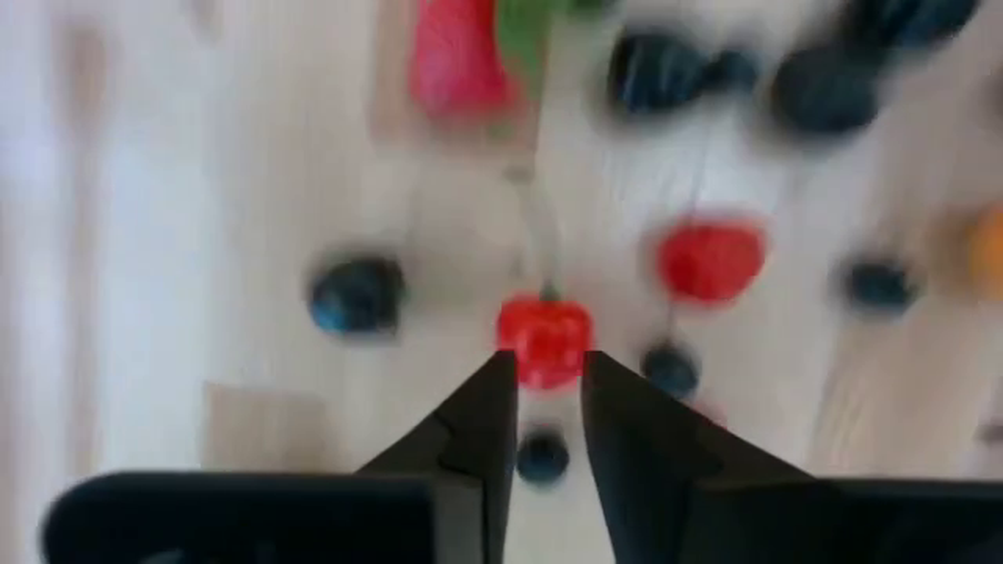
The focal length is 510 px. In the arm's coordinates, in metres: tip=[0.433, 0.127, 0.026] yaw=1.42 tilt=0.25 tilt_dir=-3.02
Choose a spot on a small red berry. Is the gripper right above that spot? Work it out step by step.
Small red berry: at (543, 334)
Going straight down, the gripper lands at: (550, 356)
Error right in the image ≈ -0.002 m
Error up in the image ≈ 0.005 m
Image right, in the arm's axes = (cos(yaw), sin(yaw)) = (cos(1.42), sin(1.42)) = (0.150, 0.989)
Image up, in the arm's axes = (-sin(yaw), cos(yaw)) = (-0.989, 0.150)
Move = error right · image right + error up · image up = -0.002 · (0.150, 0.989) + 0.005 · (-0.989, 0.150) = (-0.005, -0.001) m
Goal = tip + move = (0.433, 0.127) + (-0.005, -0.001) = (0.428, 0.126) m
Distance to move = √((-0.005)² + (-0.001)²) = 0.005 m
Lined up (within 0.02 m)? 0.005 < 0.02, so yes
